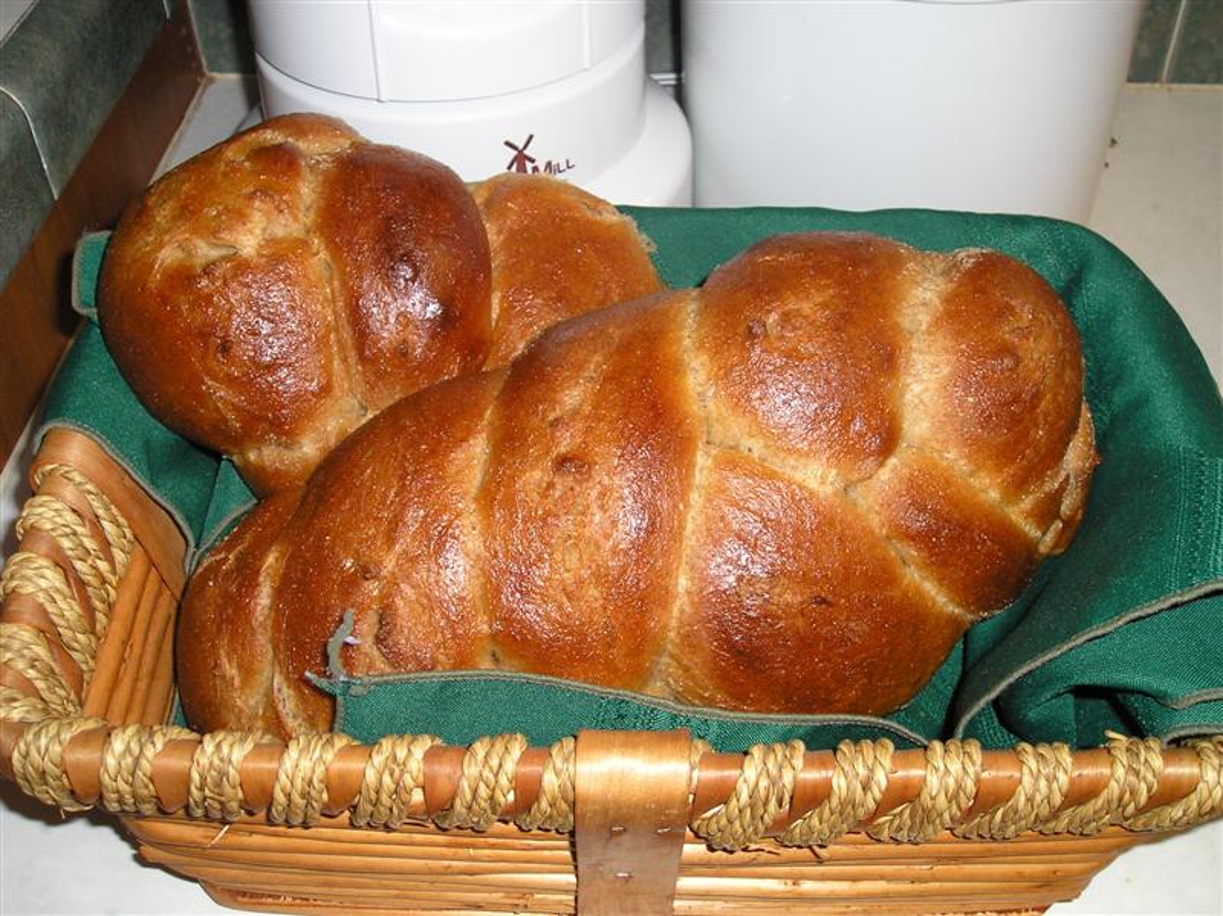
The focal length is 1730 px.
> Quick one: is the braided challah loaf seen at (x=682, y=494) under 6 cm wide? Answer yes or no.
no
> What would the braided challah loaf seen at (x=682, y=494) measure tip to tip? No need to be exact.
approx. 27 cm
